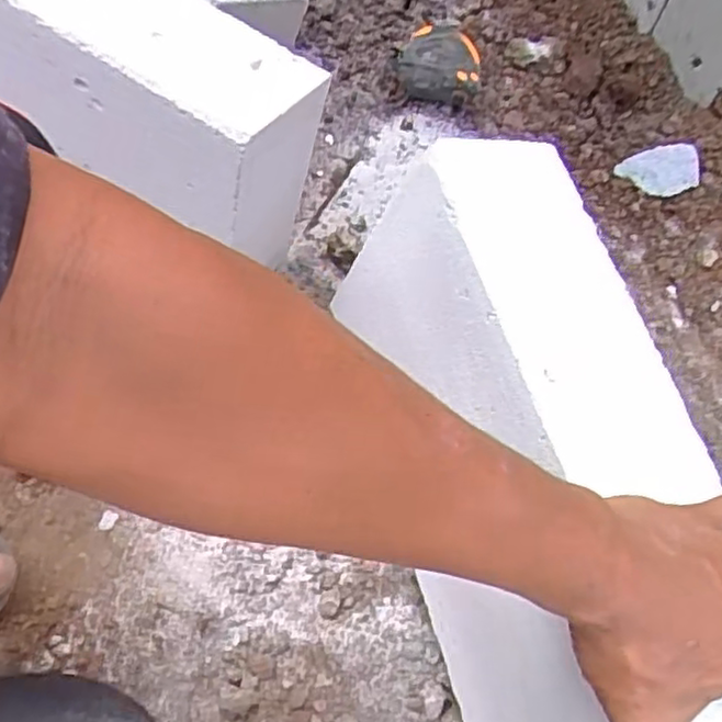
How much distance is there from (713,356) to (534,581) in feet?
1.479

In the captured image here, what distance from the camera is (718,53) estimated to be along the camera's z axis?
2.303 ft

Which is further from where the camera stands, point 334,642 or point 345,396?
point 334,642

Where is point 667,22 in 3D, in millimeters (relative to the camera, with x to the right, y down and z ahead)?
(305, -336, 740)

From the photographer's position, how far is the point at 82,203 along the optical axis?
18.5 centimetres

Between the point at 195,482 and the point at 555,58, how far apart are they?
687 millimetres

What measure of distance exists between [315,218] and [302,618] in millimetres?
343

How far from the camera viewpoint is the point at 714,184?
69.0cm

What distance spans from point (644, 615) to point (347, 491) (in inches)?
5.90

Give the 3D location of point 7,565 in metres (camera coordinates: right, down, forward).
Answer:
(-0.245, 0.141, 0.515)

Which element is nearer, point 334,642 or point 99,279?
point 99,279

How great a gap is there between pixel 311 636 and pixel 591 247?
1.105 feet

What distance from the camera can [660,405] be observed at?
1.380 ft

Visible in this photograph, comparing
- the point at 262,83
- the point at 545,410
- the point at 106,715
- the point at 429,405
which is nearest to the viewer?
the point at 106,715

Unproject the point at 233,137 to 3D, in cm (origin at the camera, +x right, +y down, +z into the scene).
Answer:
(-7.8, -13.6, 45.5)

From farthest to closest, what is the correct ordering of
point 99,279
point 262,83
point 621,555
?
point 262,83 → point 621,555 → point 99,279

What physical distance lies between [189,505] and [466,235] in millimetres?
260

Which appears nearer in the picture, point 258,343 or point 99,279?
point 99,279

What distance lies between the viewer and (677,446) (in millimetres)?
413

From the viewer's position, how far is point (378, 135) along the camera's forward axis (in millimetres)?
722

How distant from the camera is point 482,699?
0.463 m

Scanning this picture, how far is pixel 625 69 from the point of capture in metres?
0.750

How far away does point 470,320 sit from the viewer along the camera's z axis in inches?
16.99
